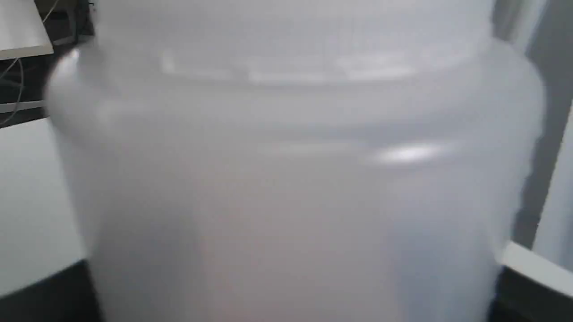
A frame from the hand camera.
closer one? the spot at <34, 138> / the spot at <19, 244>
Checking the spot at <34, 138> against the spot at <19, 244>, the one with less depth is the spot at <19, 244>.
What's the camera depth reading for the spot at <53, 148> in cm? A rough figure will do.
Seen from the camera, the spot at <53, 148> lies at a depth of 50 cm.
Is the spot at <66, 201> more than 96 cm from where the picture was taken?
no
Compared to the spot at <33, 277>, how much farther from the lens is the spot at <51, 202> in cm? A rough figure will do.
The spot at <51, 202> is farther from the camera than the spot at <33, 277> by 9 cm.
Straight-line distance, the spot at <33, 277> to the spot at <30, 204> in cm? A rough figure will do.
From the spot at <33, 277> to the spot at <30, 204> it is 11 cm.
